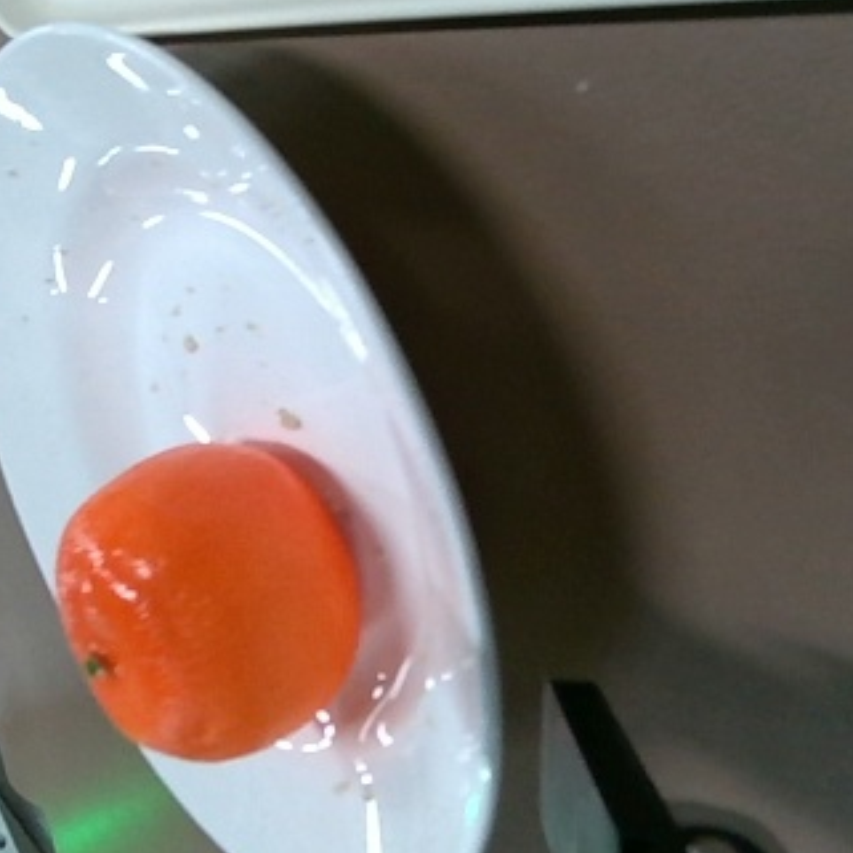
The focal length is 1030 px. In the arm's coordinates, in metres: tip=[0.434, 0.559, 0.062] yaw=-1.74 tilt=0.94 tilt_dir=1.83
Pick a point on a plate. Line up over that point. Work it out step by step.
Plate: pixel (160, 290)
Where the gripper would land: (526, 534)
Error right in the picture ≈ -0.115 m
Error up in the picture ≈ 0.016 m
Picture right, in the arm's axes = (cos(yaw), sin(yaw)) = (cos(-1.74), sin(-1.74)) = (-0.168, -0.986)
Picture up, in the arm's axes = (-sin(yaw), cos(yaw)) = (0.986, -0.168)
Move = error right * picture right + error up * picture up = -0.115 * (-0.168, -0.986) + 0.016 * (0.986, -0.168) = (0.035, 0.111) m
Target = tip + move = (0.434, 0.559) + (0.035, 0.111) = (0.469, 0.670) m
Length of the move = sqrt(0.035^2 + 0.111^2) = 0.116 m
Lined up already (within 0.02 m)? 0.116 >= 0.02, so no
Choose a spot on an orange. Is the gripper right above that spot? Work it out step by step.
Orange: pixel (208, 575)
Where the gripper would land: (526, 534)
Error right in the picture ≈ -0.046 m
Error up in the picture ≈ -0.015 m
Picture right, in the arm's axes = (cos(yaw), sin(yaw)) = (cos(-1.74), sin(-1.74)) = (-0.168, -0.986)
Picture up, in the arm's axes = (-sin(yaw), cos(yaw)) = (0.986, -0.168)
Move = error right * picture right + error up * picture up = -0.046 * (-0.168, -0.986) + (-0.015) * (0.986, -0.168) = (-0.007, 0.048) m
Target = tip + move = (0.434, 0.559) + (-0.007, 0.048) = (0.427, 0.607) m
Length of the move = sqrt((-0.007)^2 + 0.048^2) = 0.049 m
Lined up (within 0.02 m)? 0.049 >= 0.02, so no
